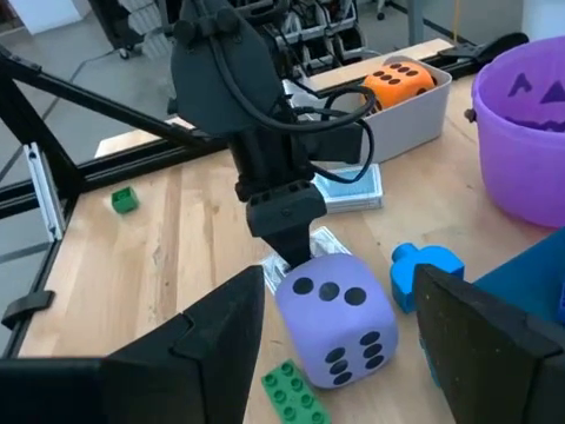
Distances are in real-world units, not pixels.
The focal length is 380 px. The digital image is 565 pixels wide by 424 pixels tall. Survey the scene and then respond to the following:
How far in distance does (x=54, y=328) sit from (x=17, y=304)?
77 millimetres

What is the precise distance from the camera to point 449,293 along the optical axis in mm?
81

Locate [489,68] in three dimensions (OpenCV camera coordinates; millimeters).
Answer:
(214, -148, 381)

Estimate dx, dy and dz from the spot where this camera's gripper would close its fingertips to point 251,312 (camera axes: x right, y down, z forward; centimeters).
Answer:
(-2.3, 0.4, -2.2)

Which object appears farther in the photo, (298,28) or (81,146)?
(81,146)

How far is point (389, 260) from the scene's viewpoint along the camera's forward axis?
398 mm

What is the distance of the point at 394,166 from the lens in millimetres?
512

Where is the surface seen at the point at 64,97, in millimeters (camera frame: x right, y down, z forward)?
(-315, -166, 561)

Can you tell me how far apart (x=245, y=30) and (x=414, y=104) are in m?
0.322

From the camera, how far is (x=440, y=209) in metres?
0.433

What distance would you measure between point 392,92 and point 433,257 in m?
0.254

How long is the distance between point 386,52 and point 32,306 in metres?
2.872

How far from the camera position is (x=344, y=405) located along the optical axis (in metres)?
0.302

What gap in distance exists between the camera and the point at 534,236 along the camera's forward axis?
37.3 centimetres

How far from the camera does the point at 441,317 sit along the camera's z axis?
0.085m

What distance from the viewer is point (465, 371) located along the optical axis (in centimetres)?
7.6

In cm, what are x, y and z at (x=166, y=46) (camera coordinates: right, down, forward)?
(-75.9, -108.7, 252.7)

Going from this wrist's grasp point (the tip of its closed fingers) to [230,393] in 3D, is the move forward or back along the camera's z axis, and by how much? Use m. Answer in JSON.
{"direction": "back", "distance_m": 0.035}

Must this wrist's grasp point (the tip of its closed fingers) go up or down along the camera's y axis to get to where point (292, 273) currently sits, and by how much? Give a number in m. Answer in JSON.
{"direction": "down", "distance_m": 0.032}

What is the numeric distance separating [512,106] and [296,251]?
311 millimetres

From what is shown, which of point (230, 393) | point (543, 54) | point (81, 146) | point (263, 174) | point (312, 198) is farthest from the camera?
point (81, 146)

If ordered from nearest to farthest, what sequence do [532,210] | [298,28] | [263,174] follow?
[263,174] → [532,210] → [298,28]

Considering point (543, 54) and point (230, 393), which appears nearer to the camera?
point (230, 393)

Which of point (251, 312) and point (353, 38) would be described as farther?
point (353, 38)

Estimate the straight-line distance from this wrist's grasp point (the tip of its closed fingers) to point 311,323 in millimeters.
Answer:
180

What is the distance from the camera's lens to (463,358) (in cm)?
7.7
